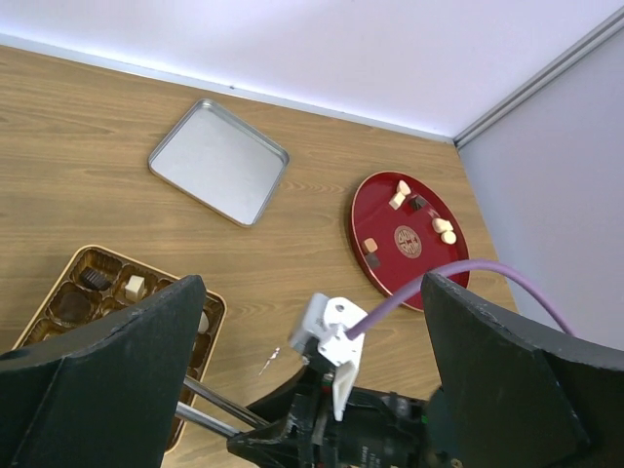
**Question:** Figure out whether the surface at (x=190, y=117) or the surface at (x=53, y=200) is nearer the camera.
**Answer:** The surface at (x=53, y=200).

**Question:** From where this photo was taken, how far away is the surface at (x=264, y=199)? Answer in inches.
**Answer:** Around 25.2 inches.

**Question:** Less than 20 inches from the camera: is that where the surface at (x=175, y=50) is? Return a boolean.
**Answer:** False

**Question:** Please report the distance between the lens and the surface at (x=238, y=216). Answer in inches.
**Answer:** Around 23.7 inches.

**Question:** what's the real distance the surface at (x=190, y=117) to the surface at (x=53, y=200)
Answer in inches.
**Answer:** Around 9.9 inches.

**Question:** Distance of the surface at (x=604, y=150) from the lens? Answer in inches.
**Answer:** Around 30.7 inches.

**Question:** I want to know how far the surface at (x=608, y=82) is from the camera. Answer in inches.
**Answer:** Around 30.5 inches.

